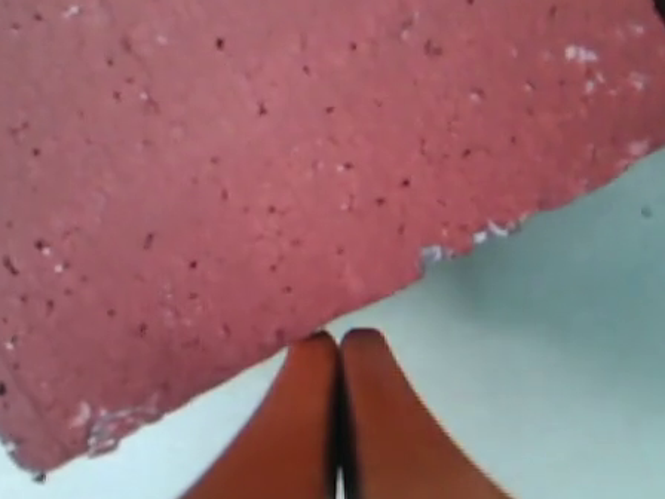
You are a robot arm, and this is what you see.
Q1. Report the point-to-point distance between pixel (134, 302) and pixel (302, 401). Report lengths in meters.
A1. 0.032

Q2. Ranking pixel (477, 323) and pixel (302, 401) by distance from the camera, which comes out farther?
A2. pixel (477, 323)

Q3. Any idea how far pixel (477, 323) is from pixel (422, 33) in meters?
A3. 0.082

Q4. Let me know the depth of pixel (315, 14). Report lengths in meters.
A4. 0.100

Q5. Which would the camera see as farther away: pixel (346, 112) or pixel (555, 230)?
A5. pixel (555, 230)

